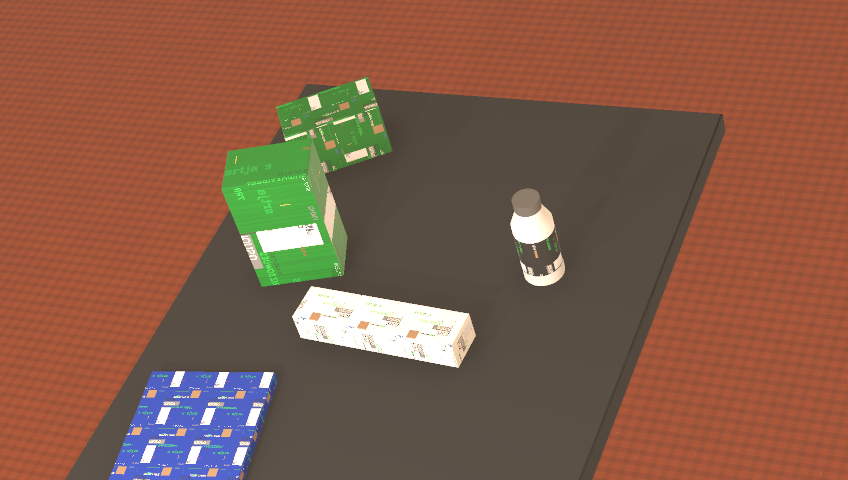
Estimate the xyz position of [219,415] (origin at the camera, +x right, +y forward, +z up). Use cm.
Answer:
(-21.7, 193.7, -18.6)

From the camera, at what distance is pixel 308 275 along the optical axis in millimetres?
2069

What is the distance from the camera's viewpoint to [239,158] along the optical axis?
2.011 meters

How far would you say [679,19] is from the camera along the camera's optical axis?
333.9cm

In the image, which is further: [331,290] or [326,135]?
[326,135]

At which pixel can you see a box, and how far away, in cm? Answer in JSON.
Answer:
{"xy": [338, 124], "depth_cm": 216.0}

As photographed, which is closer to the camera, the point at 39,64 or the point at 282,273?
the point at 282,273

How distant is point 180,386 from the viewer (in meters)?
1.982

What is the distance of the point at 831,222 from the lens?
9.464 ft

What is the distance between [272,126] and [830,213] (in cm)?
106.3

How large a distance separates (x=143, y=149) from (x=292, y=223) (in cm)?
147.6

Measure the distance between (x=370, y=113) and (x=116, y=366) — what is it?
1.037 m

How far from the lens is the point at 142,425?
1953mm

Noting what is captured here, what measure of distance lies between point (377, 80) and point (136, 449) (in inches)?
62.59

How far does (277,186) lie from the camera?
1.975 metres

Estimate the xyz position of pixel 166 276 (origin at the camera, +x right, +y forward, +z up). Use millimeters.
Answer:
(-446, 3157, -63)

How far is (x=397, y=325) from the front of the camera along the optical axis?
1939 mm

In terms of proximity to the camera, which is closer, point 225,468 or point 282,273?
point 225,468
